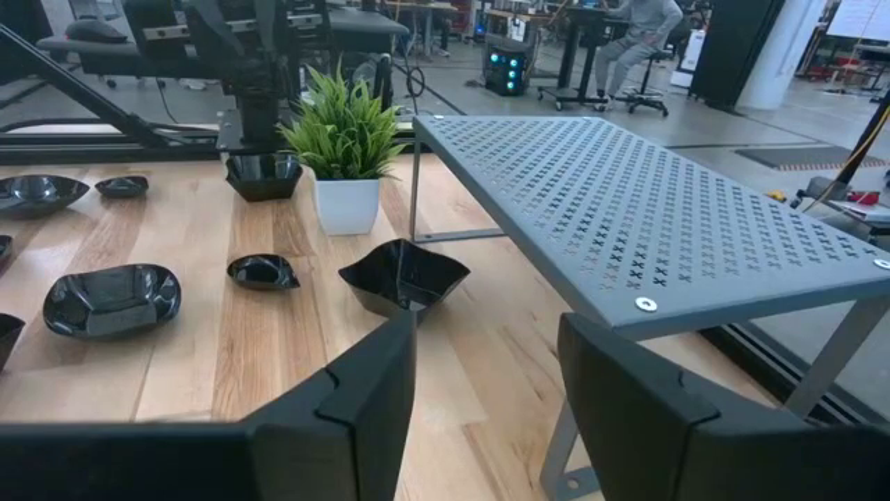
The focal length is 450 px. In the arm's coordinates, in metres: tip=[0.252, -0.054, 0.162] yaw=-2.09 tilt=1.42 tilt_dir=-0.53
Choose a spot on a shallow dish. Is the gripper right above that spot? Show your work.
Shallow dish: at (113, 301)
Where the gripper would land: below the image
Gap right in the image ≈ -0.249 m
Gap up in the image ≈ 0.190 m
Image right, in the arm's axes = (cos(yaw), sin(yaw)) = (cos(-2.09), sin(-2.09)) = (-0.496, -0.868)
Image up, in the arm's axes = (-sin(yaw), cos(yaw)) = (0.868, -0.496)
Move = gap right · image right + gap up · image up = -0.249 · (-0.496, -0.868) + 0.190 · (0.868, -0.496) = (0.288, 0.122) m
Target = tip + move = (0.252, -0.054) + (0.288, 0.122) = (0.540, 0.068) m
Distance to move = √(0.288² + 0.122²) = 0.313 m
Lined up (within 0.02 m)? 0.313 ≥ 0.02, so no
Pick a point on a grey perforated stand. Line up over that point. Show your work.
Grey perforated stand: at (640, 209)
Where the gripper would land: below the image
Gap right in the image ≈ 0.122 m
Gap up in the image ≈ 0.187 m
Image right, in the arm's axes = (cos(yaw), sin(yaw)) = (cos(-2.09), sin(-2.09)) = (-0.496, -0.868)
Image up, in the arm's axes = (-sin(yaw), cos(yaw)) = (0.868, -0.496)
Move = gap right · image right + gap up · image up = 0.122 · (-0.496, -0.868) + 0.187 · (0.868, -0.496) = (0.102, -0.199) m
Target = tip + move = (0.252, -0.054) + (0.102, -0.199) = (0.354, -0.253) m
Distance to move = √(0.102² + (-0.199)²) = 0.224 m
Lined up before moving (within 0.02 m)? 0.224 ≥ 0.02, so no
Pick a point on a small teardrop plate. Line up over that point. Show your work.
Small teardrop plate: at (262, 272)
Where the gripper would land: below the image
Gap right in the image ≈ -0.162 m
Gap up in the image ≈ 0.262 m
Image right, in the arm's axes = (cos(yaw), sin(yaw)) = (cos(-2.09), sin(-2.09)) = (-0.496, -0.868)
Image up, in the arm's axes = (-sin(yaw), cos(yaw)) = (0.868, -0.496)
Move = gap right · image right + gap up · image up = -0.162 · (-0.496, -0.868) + 0.262 · (0.868, -0.496) = (0.308, 0.011) m
Target = tip + move = (0.252, -0.054) + (0.308, 0.011) = (0.560, -0.043) m
Distance to move = √(0.308² + 0.011²) = 0.308 m
Lined up before moving (within 0.02 m)? 0.308 ≥ 0.02, so no
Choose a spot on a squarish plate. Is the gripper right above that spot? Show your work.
Squarish plate: at (405, 276)
Where the gripper would land: below the image
Gap right in the image ≈ -0.032 m
Gap up in the image ≈ 0.263 m
Image right, in the arm's axes = (cos(yaw), sin(yaw)) = (cos(-2.09), sin(-2.09)) = (-0.496, -0.868)
Image up, in the arm's axes = (-sin(yaw), cos(yaw)) = (0.868, -0.496)
Move = gap right · image right + gap up · image up = -0.032 · (-0.496, -0.868) + 0.263 · (0.868, -0.496) = (0.244, -0.103) m
Target = tip + move = (0.252, -0.054) + (0.244, -0.103) = (0.496, -0.157) m
Distance to move = √(0.244² + (-0.103)²) = 0.265 m
Lined up (within 0.02 m)? 0.265 ≥ 0.02, so no
